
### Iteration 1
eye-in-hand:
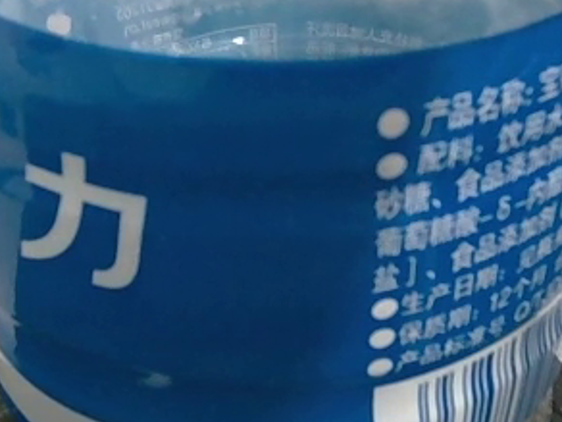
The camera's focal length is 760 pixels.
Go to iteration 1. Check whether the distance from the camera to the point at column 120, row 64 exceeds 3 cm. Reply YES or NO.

YES


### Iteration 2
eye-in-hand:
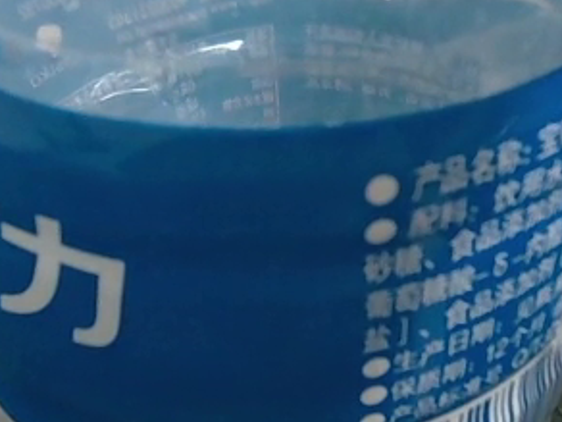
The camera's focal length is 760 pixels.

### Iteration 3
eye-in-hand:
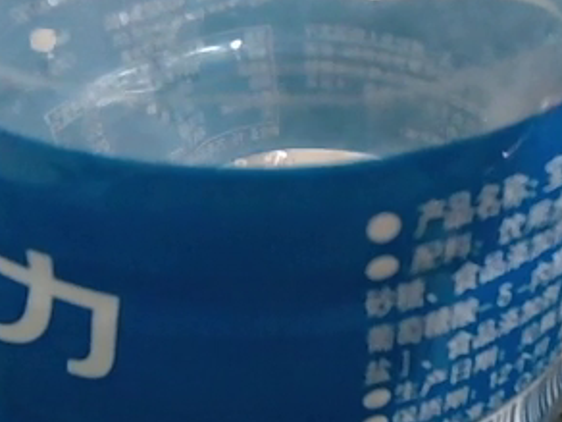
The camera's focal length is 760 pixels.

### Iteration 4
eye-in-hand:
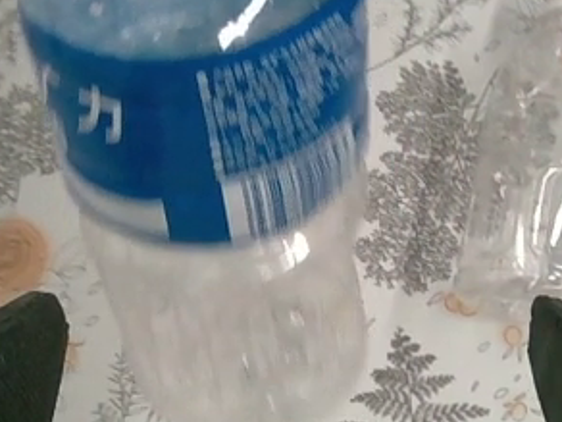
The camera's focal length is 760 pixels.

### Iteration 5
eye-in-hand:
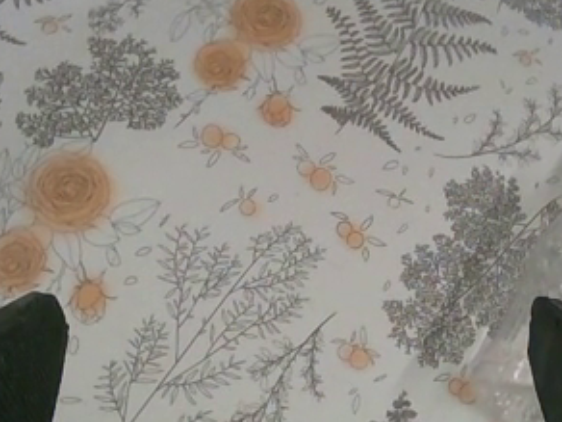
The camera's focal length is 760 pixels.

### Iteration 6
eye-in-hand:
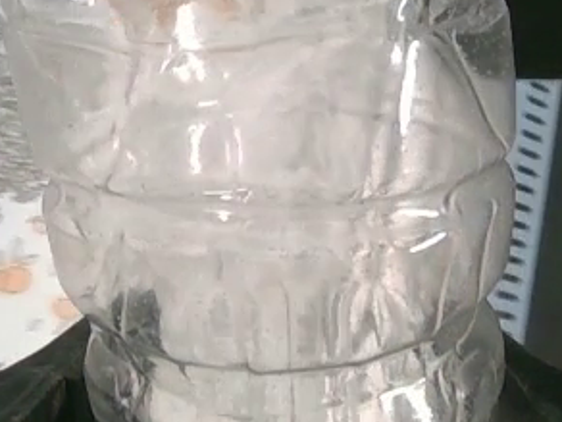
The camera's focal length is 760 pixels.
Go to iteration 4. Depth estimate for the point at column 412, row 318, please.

~35.2 cm

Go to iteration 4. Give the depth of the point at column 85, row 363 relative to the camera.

~35.4 cm

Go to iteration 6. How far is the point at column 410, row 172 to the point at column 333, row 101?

~1.2 cm

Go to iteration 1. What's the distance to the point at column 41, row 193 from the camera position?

~4.9 cm

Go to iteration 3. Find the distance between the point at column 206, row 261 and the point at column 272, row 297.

~0.5 cm

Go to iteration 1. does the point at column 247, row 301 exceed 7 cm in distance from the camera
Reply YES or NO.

NO

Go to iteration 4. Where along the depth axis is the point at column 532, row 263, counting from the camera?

~35.6 cm

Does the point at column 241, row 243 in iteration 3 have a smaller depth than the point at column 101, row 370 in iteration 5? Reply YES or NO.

YES

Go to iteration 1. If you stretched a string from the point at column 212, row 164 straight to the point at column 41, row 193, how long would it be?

~1.2 cm

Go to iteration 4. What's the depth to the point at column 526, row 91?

~38.0 cm

